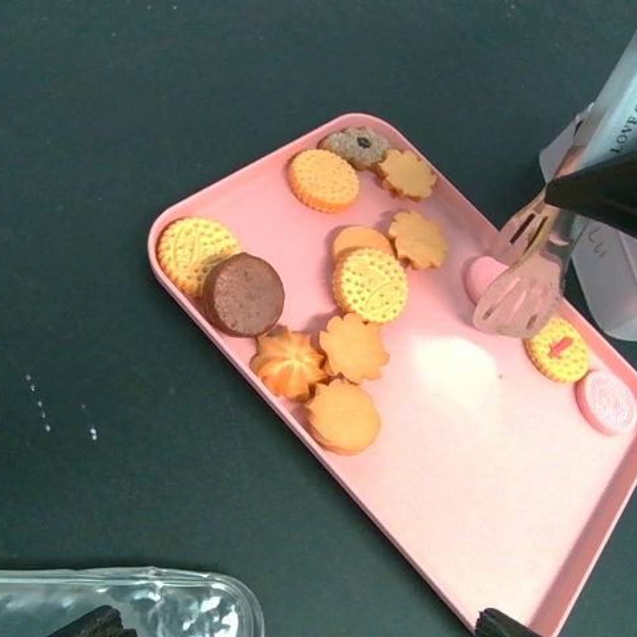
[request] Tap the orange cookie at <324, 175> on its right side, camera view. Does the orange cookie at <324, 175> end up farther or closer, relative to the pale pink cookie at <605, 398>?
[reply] Farther.
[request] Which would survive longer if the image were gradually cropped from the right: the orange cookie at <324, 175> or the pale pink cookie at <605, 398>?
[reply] The orange cookie.
